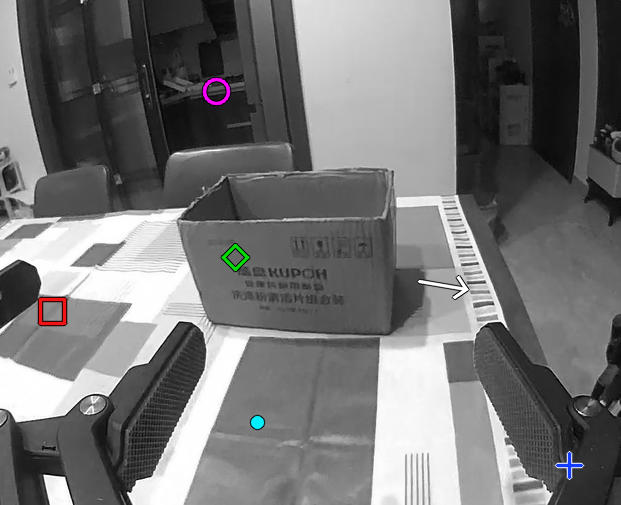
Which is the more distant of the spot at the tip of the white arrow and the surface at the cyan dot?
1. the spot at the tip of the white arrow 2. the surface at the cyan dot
1
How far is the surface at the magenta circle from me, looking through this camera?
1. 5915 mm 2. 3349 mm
2
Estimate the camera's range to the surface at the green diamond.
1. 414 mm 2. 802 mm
1
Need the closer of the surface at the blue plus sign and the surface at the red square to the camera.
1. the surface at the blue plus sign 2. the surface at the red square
1
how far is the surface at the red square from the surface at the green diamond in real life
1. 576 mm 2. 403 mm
2
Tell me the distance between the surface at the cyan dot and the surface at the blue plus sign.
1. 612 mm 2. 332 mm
2
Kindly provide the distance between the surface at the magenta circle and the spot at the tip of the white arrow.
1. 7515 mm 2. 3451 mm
2
